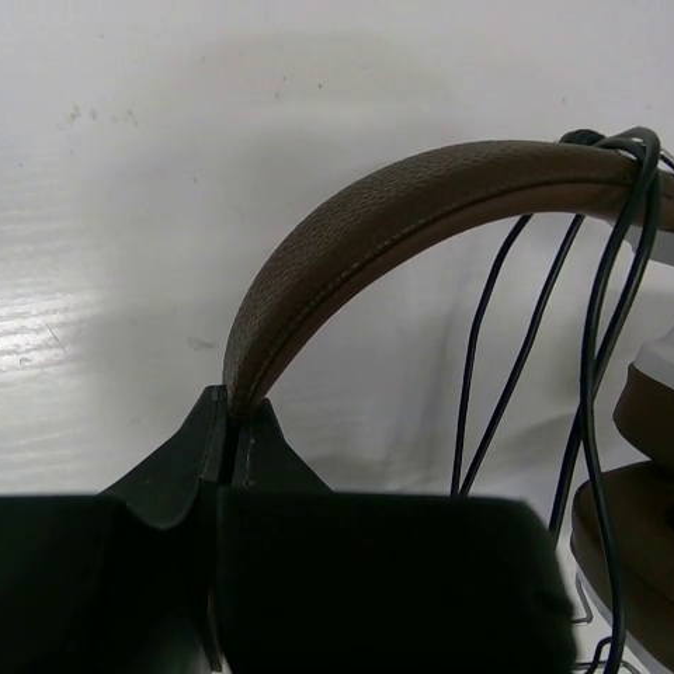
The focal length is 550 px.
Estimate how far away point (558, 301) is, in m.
0.229
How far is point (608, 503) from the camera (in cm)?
17.3
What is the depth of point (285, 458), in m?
0.097
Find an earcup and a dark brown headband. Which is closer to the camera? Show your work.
Earcup: at (659, 511), depth ~ 16.3 cm
Dark brown headband: at (434, 195), depth ~ 11.1 cm
Compare the depths: 11.1 < 16.3
Closer: dark brown headband
